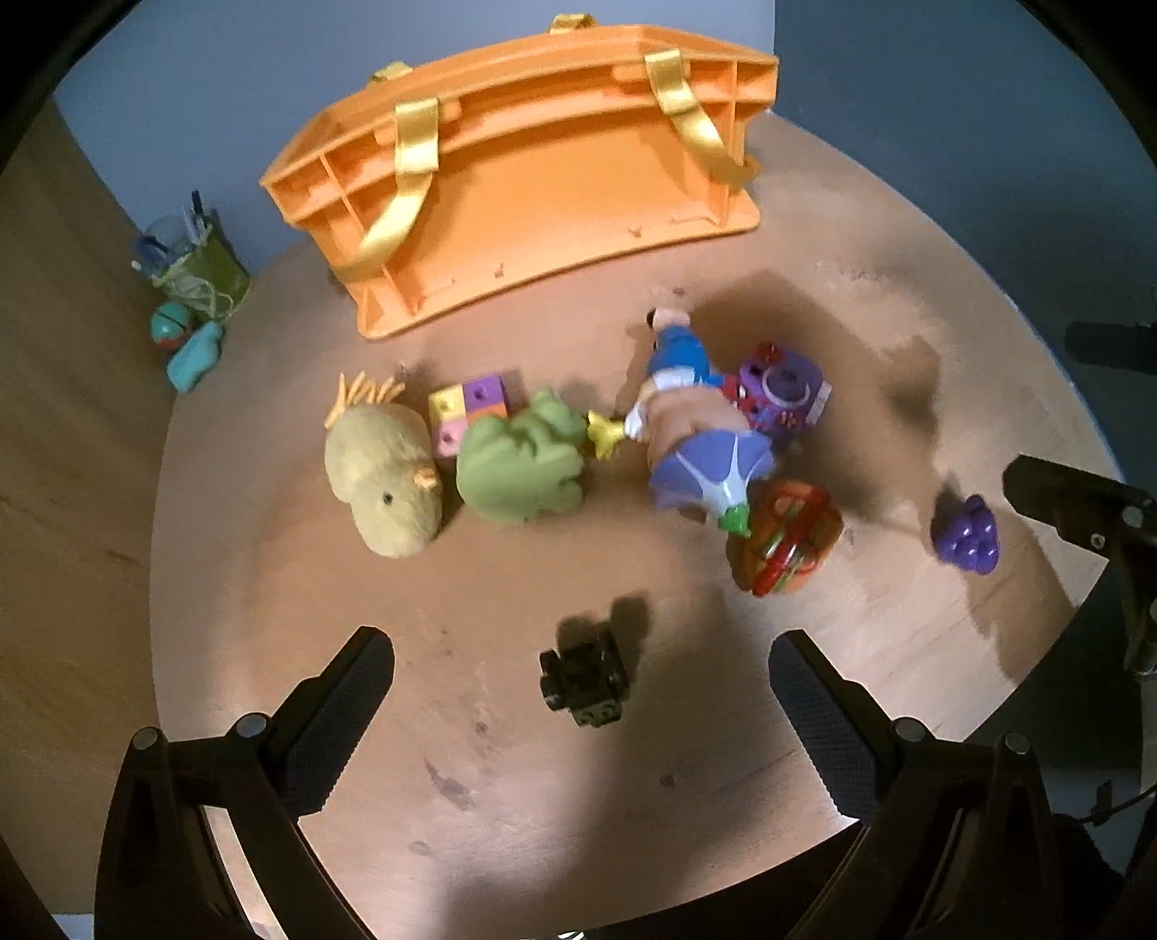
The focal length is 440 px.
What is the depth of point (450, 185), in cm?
20.4
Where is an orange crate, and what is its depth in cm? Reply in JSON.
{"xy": [564, 164], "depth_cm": 20.7}
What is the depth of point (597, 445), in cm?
19.4
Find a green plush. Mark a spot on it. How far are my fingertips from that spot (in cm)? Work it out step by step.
Where the fingertips would meet: pixel (568, 605), depth ≈ 13.1 cm
Green plush: pixel (520, 465), depth ≈ 16.4 cm
Forward = object depth − fingertip depth = 16.4 − 13.1 = 3.3 cm
Right of the fingertips ≈ -1.8 cm
Down from the fingertips ≈ -4.5 cm
Straight-line distance = √(forward² + right² + down²) = √(3.3² + (-1.8)² + (-4.5)²) = 5.9 cm
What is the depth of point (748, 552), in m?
0.165
